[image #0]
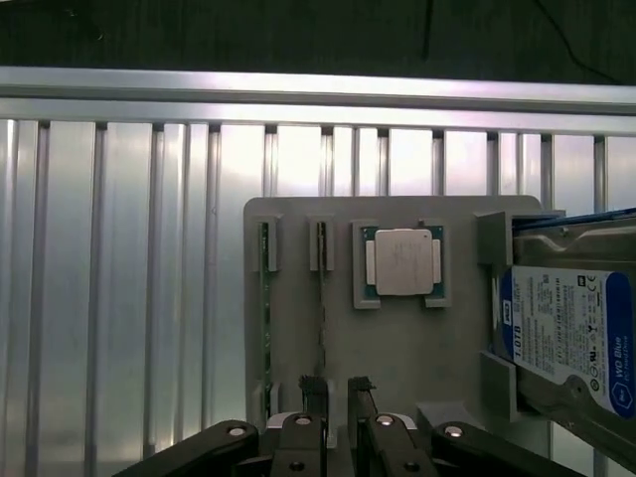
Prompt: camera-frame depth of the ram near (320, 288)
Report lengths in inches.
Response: Roughly 10.1 inches

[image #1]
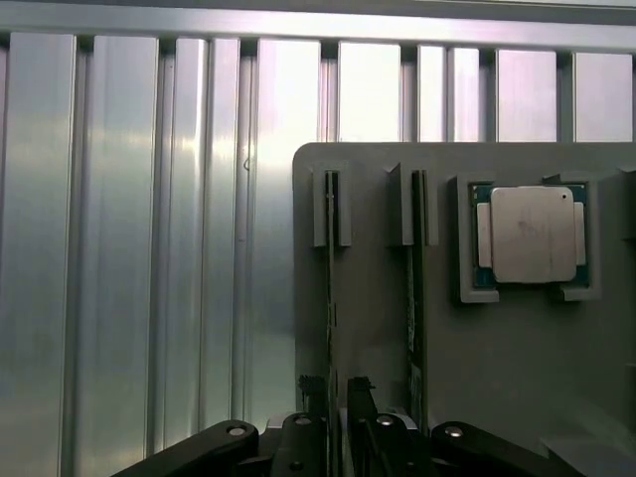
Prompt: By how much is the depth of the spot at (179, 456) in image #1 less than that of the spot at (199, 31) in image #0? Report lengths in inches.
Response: 41.2 inches

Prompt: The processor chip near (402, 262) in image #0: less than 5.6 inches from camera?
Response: No

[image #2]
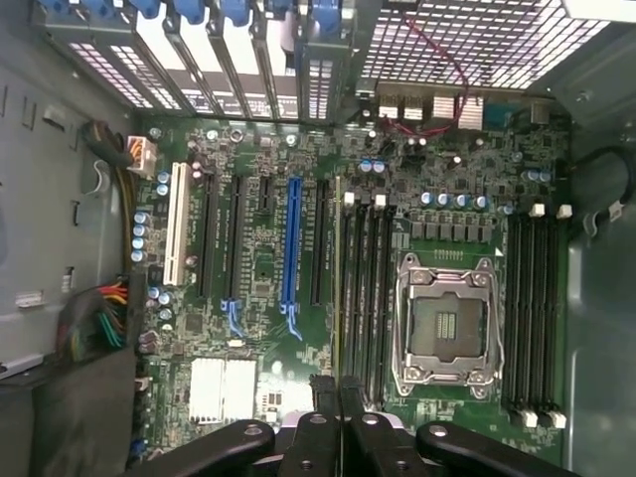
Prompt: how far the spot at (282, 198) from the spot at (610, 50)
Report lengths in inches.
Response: Roughly 8.1 inches

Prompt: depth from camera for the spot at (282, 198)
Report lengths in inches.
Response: Roughly 11.3 inches

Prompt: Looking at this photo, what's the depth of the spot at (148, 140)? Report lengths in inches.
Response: Roughly 10.6 inches

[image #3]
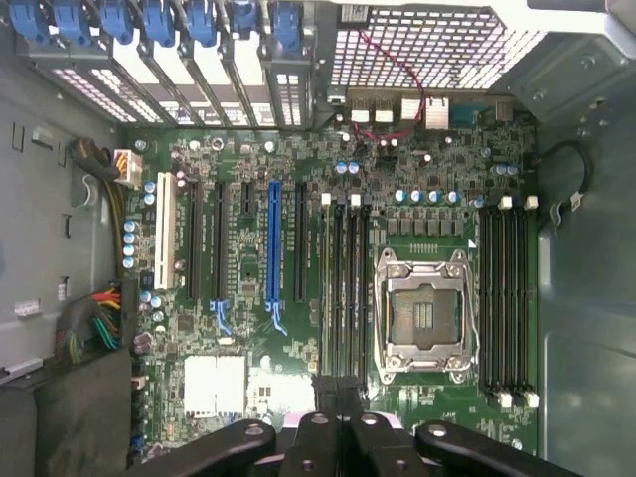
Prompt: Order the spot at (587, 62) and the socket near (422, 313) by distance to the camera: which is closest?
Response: The spot at (587, 62)

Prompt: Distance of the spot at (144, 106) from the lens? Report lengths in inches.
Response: Roughly 10.3 inches

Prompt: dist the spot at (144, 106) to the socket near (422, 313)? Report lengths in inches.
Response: Roughly 9.8 inches

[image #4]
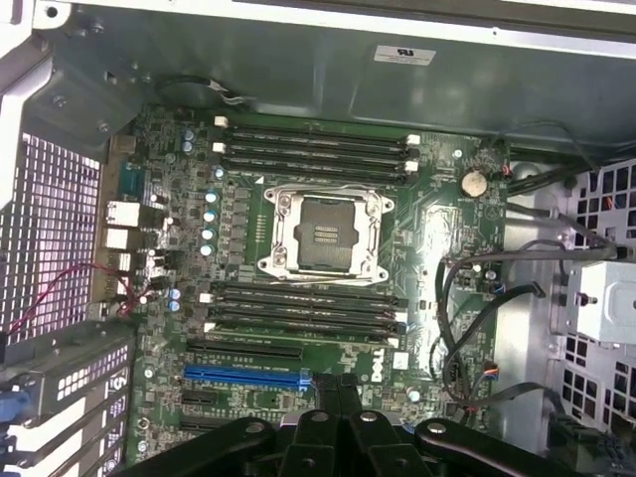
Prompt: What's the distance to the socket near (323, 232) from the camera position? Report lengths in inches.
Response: Roughly 12.2 inches

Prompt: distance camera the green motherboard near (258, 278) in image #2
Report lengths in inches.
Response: Roughly 11.2 inches

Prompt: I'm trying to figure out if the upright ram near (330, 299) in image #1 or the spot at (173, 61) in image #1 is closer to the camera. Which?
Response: The upright ram near (330, 299) in image #1

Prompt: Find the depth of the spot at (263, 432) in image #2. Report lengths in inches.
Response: Roughly 3.6 inches

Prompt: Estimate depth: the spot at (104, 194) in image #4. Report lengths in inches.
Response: Roughly 11.0 inches

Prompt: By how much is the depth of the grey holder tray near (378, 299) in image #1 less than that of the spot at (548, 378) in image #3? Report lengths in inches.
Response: 4.5 inches

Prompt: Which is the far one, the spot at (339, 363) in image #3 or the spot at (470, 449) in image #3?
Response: The spot at (339, 363) in image #3

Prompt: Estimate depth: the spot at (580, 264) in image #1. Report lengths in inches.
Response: Roughly 6.8 inches

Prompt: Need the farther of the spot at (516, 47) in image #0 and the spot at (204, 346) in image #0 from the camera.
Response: The spot at (516, 47) in image #0

